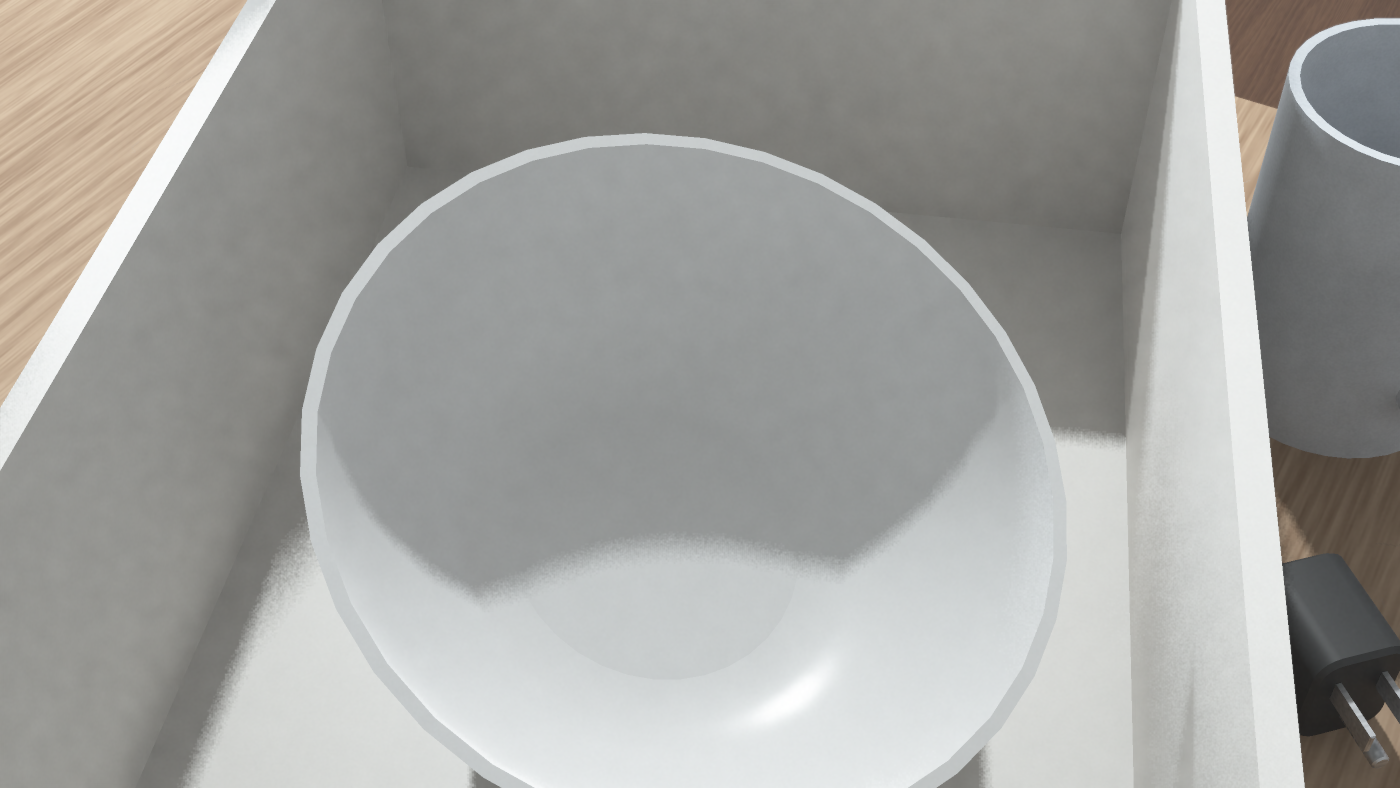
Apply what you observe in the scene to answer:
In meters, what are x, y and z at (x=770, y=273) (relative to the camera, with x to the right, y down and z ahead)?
(0.017, -0.028, 0.412)

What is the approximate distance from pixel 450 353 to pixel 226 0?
36.0 cm

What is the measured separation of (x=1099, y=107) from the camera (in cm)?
55.0

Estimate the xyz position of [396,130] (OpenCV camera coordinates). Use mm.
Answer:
(-103, -89, 594)

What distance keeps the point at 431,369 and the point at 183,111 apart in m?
0.110

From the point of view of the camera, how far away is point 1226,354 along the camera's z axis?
0.375 meters

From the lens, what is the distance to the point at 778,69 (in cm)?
55.8

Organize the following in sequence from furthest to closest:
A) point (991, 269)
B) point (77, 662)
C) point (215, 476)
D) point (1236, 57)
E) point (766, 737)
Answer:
point (1236, 57) → point (991, 269) → point (215, 476) → point (77, 662) → point (766, 737)

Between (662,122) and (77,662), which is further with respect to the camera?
(662,122)

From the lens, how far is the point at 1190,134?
456mm

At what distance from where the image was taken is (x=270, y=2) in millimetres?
472

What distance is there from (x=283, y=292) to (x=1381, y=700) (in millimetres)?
316

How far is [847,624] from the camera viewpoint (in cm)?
39.3

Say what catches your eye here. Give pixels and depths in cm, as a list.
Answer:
- bowl (681, 478): 40.4 cm

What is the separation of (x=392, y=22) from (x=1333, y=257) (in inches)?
11.76

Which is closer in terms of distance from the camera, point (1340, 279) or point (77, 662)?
point (77, 662)

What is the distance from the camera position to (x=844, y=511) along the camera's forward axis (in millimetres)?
408

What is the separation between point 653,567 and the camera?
0.392 m
